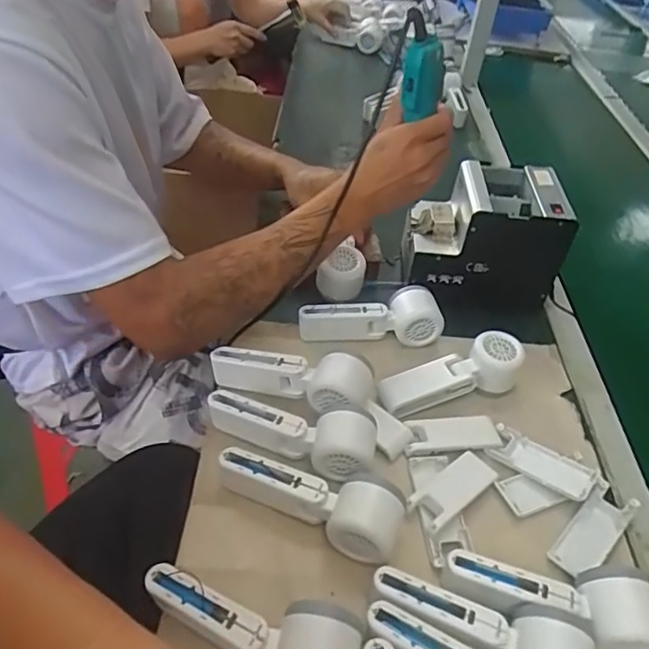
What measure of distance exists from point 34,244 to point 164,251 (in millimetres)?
117

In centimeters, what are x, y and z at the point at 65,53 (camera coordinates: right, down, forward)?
(-23.0, -24.0, 49.5)

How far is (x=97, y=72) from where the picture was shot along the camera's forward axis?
0.594 m

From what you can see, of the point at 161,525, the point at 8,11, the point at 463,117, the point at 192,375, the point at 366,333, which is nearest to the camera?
the point at 8,11

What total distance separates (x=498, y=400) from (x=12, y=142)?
54.3 cm

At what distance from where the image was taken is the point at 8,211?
1.666 feet

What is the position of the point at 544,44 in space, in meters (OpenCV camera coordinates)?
(0.624, -0.795, 1.583)

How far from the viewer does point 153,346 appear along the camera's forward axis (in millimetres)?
579

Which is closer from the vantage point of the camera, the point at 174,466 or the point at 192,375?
the point at 174,466

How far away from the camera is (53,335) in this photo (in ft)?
2.335

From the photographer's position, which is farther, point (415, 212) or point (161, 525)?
point (415, 212)

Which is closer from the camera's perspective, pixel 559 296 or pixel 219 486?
pixel 219 486

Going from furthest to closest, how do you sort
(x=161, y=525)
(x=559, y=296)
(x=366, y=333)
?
1. (x=559, y=296)
2. (x=366, y=333)
3. (x=161, y=525)

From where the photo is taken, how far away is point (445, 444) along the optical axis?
56.9 cm

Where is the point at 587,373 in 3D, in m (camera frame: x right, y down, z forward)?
(0.309, 0.058, 0.656)

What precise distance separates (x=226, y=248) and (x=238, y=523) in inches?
10.51

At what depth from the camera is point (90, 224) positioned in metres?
0.514

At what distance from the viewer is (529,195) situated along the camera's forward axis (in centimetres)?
71.4

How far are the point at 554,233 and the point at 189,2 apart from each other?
114.4 cm

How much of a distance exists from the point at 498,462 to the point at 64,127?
20.19 inches

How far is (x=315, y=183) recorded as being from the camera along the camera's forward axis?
0.745 metres

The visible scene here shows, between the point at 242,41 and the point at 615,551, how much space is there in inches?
48.75

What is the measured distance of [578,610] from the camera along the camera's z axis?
1.411 ft
